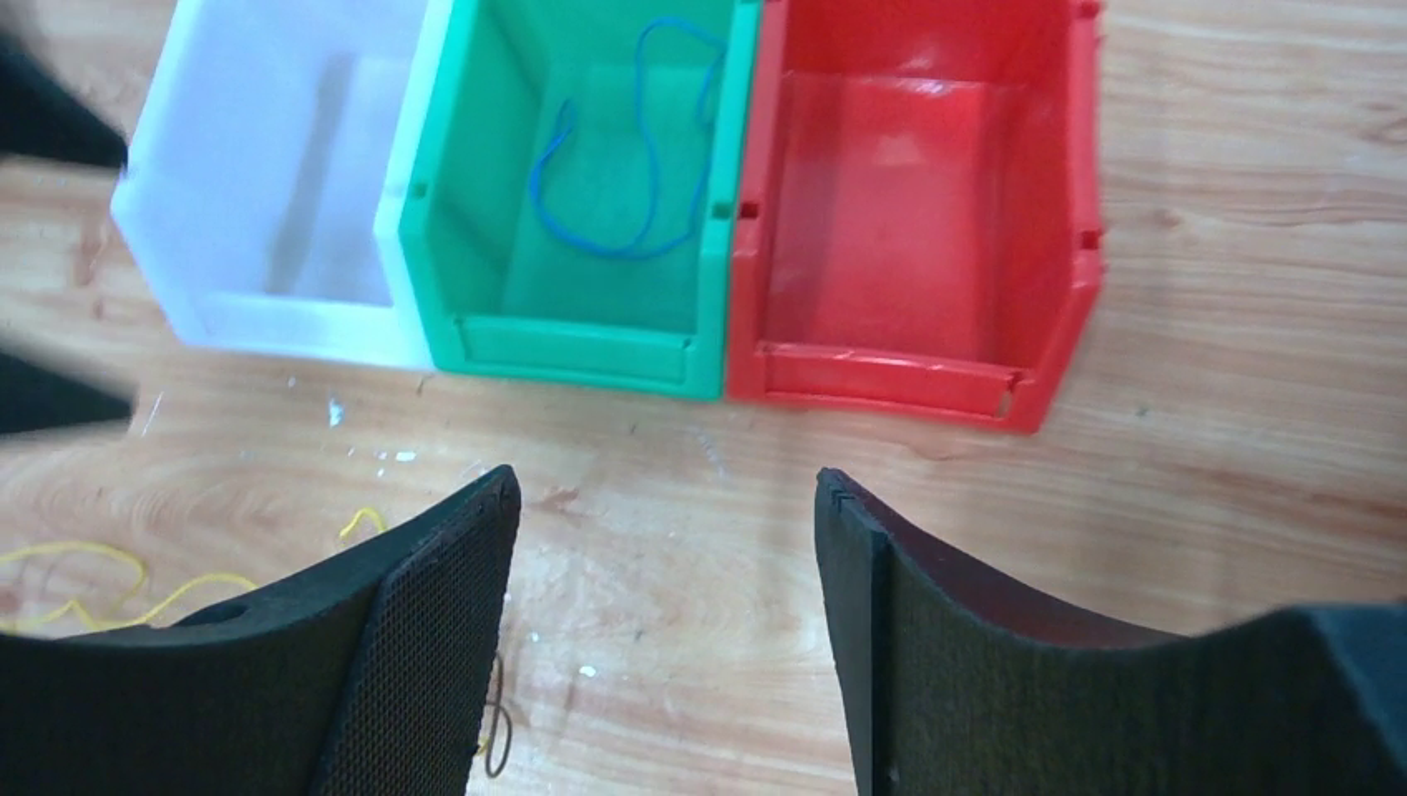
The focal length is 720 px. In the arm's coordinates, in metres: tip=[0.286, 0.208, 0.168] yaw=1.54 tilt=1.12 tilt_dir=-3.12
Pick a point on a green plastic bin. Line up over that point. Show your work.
Green plastic bin: pixel (598, 344)
Spot straight below the gripper: (724, 534)
Error right in the picture: about -0.045 m
Error up in the picture: about 0.071 m
Picture right, in the arm's axes = (cos(yaw), sin(yaw)) = (cos(1.54), sin(1.54)) = (0.031, 1.000)
Picture up, in the arm's axes = (-sin(yaw), cos(yaw)) = (-1.000, 0.031)
Move = error right * picture right + error up * picture up = -0.045 * (0.031, 1.000) + 0.071 * (-1.000, 0.031) = (-0.072, -0.043) m
New position = tip + move = (0.286, 0.208) + (-0.072, -0.043) = (0.214, 0.165) m
Distance to move = sqrt((-0.072)^2 + (-0.043)^2) = 0.084 m
Already lined up (within 0.02 m)? 0.084 >= 0.02, so no
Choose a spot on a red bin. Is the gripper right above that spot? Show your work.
Red bin: pixel (921, 261)
Spot straight below the gripper: (724, 534)
Error right in the picture: about 0.089 m
Error up in the picture: about 0.119 m
Picture right, in the arm's axes = (cos(yaw), sin(yaw)) = (cos(1.54), sin(1.54)) = (0.031, 1.000)
Picture up, in the arm's axes = (-sin(yaw), cos(yaw)) = (-1.000, 0.031)
Move = error right * picture right + error up * picture up = 0.089 * (0.031, 1.000) + 0.119 * (-1.000, 0.031) = (-0.116, 0.093) m
New position = tip + move = (0.286, 0.208) + (-0.116, 0.093) = (0.170, 0.301) m
Distance to move = sqrt((-0.116)^2 + 0.093^2) = 0.149 m
Lined up (within 0.02 m)? 0.149 >= 0.02, so no
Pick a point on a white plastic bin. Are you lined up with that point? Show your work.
White plastic bin: pixel (246, 198)
Spot straight below the gripper: (724, 534)
Error right in the picture: about -0.217 m
Error up in the picture: about 0.151 m
Picture right, in the arm's axes = (cos(yaw), sin(yaw)) = (cos(1.54), sin(1.54)) = (0.031, 1.000)
Picture up, in the arm's axes = (-sin(yaw), cos(yaw)) = (-1.000, 0.031)
Move = error right * picture right + error up * picture up = -0.217 * (0.031, 1.000) + 0.151 * (-1.000, 0.031) = (-0.158, -0.212) m
New position = tip + move = (0.286, 0.208) + (-0.158, -0.212) = (0.128, -0.004) m
Distance to move = sqrt((-0.158)^2 + (-0.212)^2) = 0.264 m
Lined up (within 0.02 m)? 0.264 >= 0.02, so no
